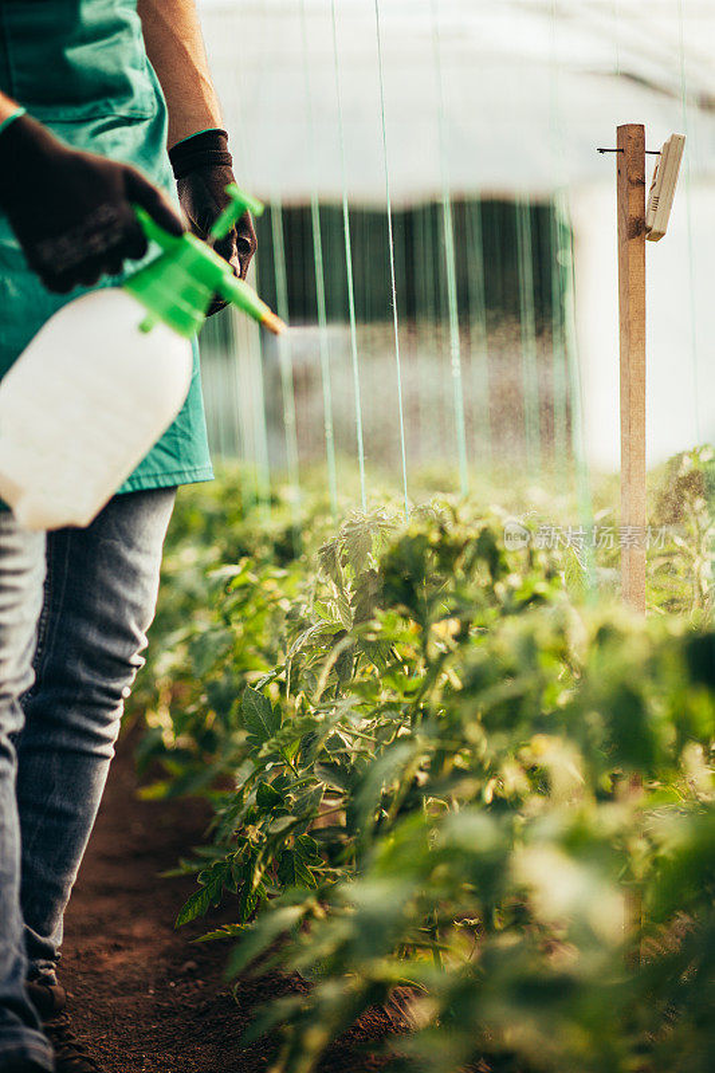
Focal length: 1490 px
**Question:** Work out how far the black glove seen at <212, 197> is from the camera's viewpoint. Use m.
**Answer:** 1.804 m

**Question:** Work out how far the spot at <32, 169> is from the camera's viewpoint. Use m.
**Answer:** 1.449 m

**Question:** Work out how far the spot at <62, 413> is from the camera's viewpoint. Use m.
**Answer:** 1.439 m

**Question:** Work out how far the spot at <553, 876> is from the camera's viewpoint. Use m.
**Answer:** 1.227 m

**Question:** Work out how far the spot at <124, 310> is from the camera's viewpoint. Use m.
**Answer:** 1.463 m

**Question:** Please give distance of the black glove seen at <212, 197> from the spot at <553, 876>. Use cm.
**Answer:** 96.2 cm

